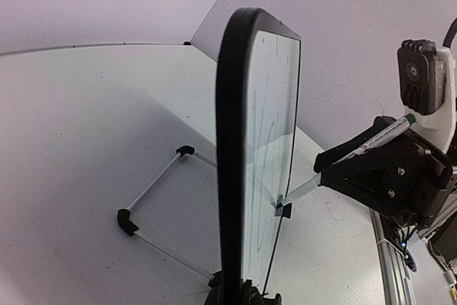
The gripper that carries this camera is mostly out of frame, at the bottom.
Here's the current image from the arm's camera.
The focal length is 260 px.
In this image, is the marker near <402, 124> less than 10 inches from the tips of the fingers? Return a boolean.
True
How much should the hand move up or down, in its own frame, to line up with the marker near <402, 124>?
Up: 1.6 inches
